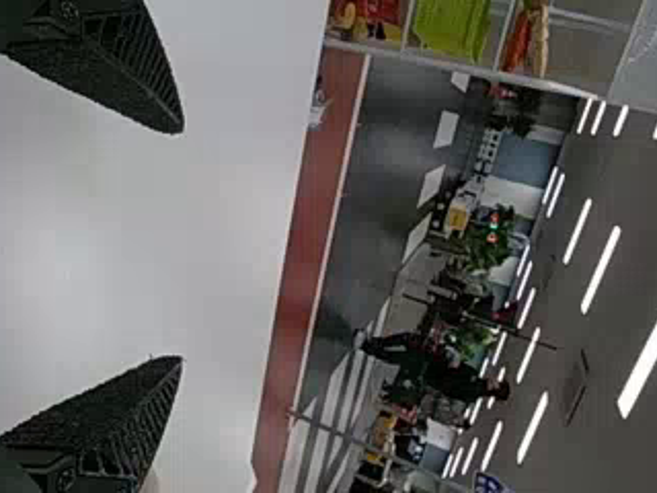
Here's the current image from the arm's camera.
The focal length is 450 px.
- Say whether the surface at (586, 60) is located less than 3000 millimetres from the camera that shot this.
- yep
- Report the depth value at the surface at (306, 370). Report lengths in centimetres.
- approx. 402.7 centimetres
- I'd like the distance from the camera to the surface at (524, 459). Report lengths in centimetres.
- approx. 647.3 centimetres
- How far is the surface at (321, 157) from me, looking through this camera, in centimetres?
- approx. 291.7 centimetres
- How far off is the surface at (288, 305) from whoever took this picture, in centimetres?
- approx. 322.1 centimetres
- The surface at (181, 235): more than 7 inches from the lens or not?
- yep
